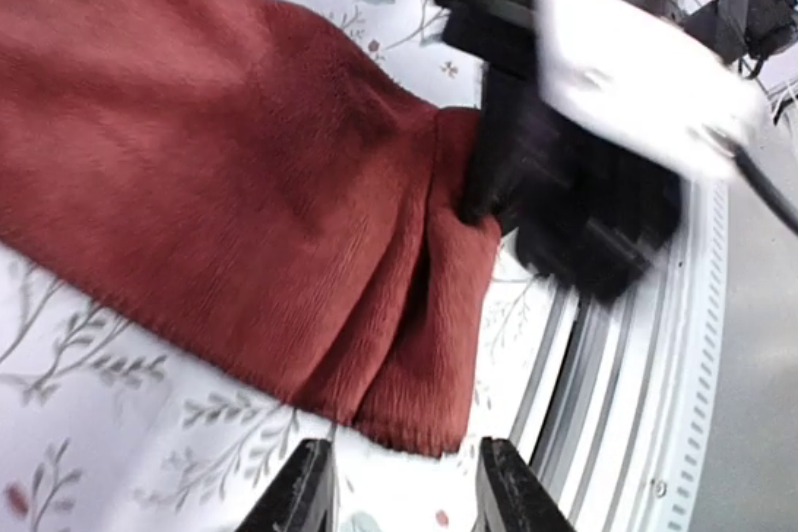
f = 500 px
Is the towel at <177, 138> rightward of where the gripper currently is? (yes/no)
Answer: no
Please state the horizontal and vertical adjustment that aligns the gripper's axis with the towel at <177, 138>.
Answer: It's 8.3 cm left and 3.8 cm up.
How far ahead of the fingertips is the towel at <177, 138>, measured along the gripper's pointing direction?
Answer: 9.9 cm from the fingertips.
